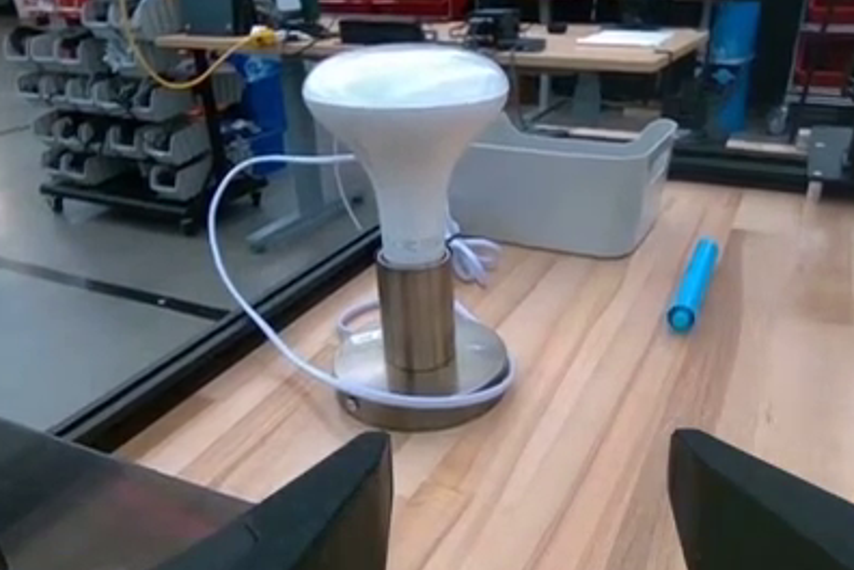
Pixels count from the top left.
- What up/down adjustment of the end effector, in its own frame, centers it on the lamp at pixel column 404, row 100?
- Up 5.2 cm
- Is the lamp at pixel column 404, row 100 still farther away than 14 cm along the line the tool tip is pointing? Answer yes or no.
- Yes
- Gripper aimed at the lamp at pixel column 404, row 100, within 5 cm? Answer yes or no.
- No
